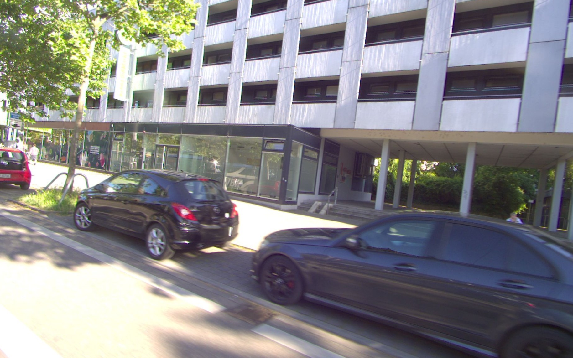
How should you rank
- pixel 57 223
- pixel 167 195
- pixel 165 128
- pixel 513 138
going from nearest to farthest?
pixel 167 195
pixel 57 223
pixel 513 138
pixel 165 128

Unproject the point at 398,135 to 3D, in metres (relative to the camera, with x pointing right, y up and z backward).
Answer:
(5.84, 2.19, -16.22)

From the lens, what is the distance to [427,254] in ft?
10.4

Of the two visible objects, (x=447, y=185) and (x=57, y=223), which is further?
(x=447, y=185)

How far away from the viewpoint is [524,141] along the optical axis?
43.9 feet

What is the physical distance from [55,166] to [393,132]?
2730 centimetres

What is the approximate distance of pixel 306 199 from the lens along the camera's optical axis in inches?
692

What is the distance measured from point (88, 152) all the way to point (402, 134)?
24452mm

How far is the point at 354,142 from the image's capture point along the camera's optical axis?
1932cm

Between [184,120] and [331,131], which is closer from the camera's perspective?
[331,131]

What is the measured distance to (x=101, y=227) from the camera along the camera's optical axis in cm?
693

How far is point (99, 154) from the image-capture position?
24997mm

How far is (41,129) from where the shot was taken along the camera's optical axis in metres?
36.9

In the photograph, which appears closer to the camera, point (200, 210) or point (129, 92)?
point (200, 210)

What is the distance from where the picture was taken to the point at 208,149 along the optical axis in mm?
21848

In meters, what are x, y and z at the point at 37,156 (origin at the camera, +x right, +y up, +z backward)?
(-21.38, 1.82, -26.84)

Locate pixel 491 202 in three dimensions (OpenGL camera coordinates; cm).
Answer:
(1774, -196, -2652)

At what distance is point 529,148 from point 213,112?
18075 millimetres

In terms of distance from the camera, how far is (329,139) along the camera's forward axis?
1936 centimetres

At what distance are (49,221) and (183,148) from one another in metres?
13.3

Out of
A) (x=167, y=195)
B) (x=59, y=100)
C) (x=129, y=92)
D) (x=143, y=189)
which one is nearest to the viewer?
(x=167, y=195)

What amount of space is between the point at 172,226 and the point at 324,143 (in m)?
14.9

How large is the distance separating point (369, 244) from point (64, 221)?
699cm
